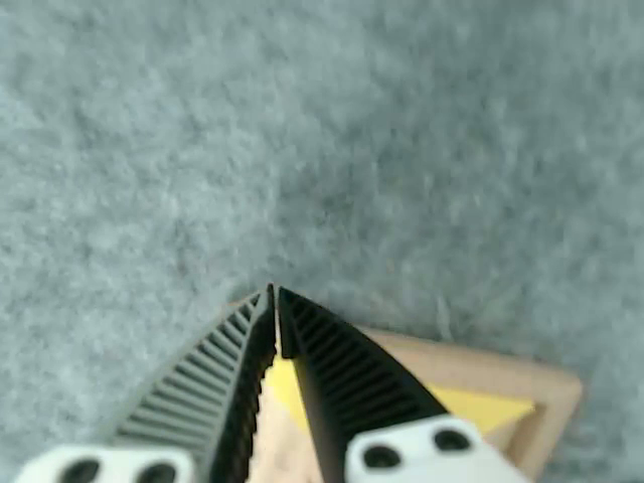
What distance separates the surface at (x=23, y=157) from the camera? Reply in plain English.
The photo places the surface at (x=23, y=157) at a depth of 11.9 centimeters.
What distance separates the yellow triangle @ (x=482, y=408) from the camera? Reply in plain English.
The photo places the yellow triangle @ (x=482, y=408) at a depth of 14.8 centimeters.
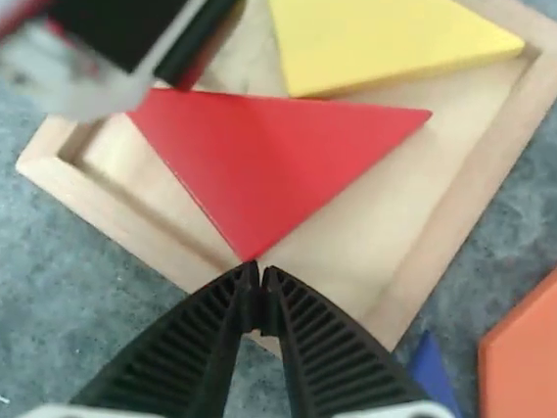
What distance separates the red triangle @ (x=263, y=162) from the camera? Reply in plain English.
The photo places the red triangle @ (x=263, y=162) at a depth of 12.7 centimeters.
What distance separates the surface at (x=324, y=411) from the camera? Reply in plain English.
The photo places the surface at (x=324, y=411) at a depth of 7.7 centimeters.
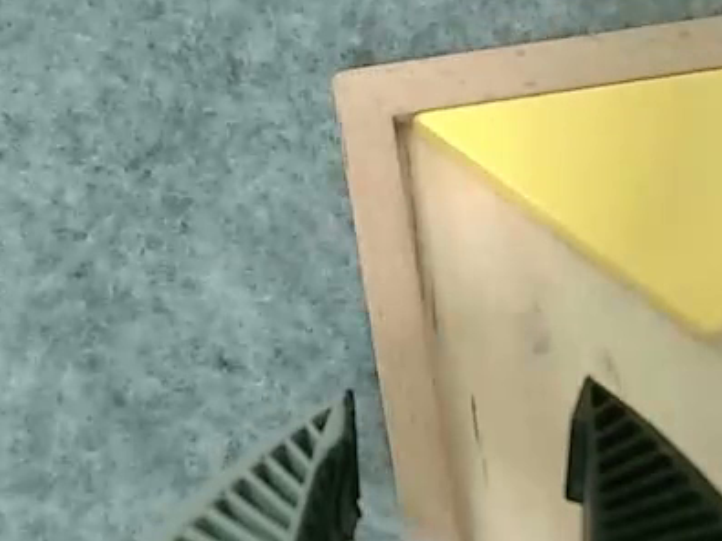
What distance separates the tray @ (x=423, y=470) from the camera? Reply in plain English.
The photo places the tray @ (x=423, y=470) at a depth of 15.3 centimeters.
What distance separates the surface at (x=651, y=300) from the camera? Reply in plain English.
The photo places the surface at (x=651, y=300) at a depth of 15.2 centimeters.
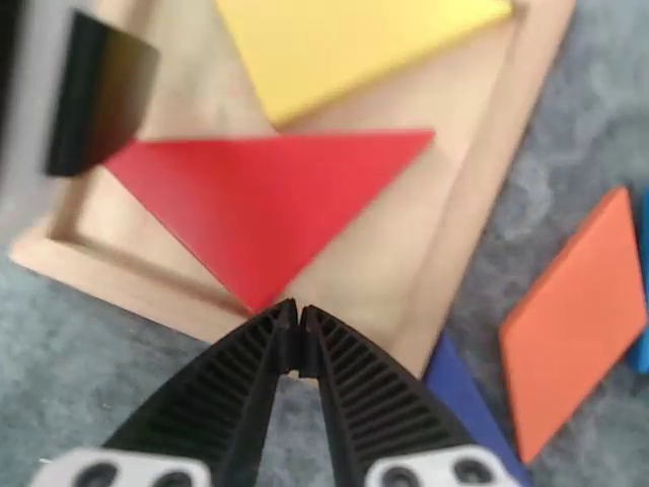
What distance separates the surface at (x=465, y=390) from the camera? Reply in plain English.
The photo places the surface at (x=465, y=390) at a depth of 12.0 centimeters.
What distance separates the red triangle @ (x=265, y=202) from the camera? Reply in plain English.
The photo places the red triangle @ (x=265, y=202) at a depth of 12.5 centimeters.
